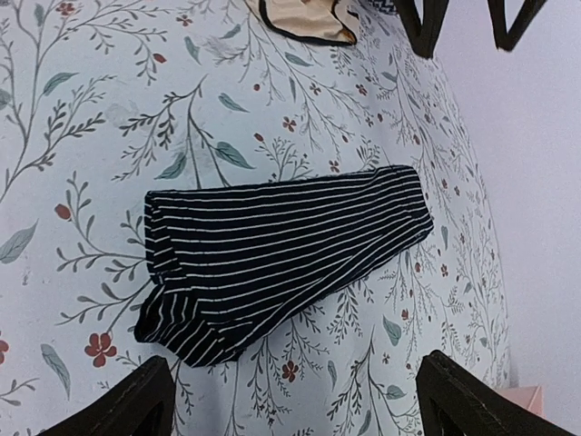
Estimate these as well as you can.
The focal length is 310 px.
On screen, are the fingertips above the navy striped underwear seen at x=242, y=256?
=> no
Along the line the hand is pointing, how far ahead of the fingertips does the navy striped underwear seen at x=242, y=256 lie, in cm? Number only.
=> 8.8
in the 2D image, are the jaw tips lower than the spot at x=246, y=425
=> no
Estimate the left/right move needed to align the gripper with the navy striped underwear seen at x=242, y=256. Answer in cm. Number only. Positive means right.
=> -2.9
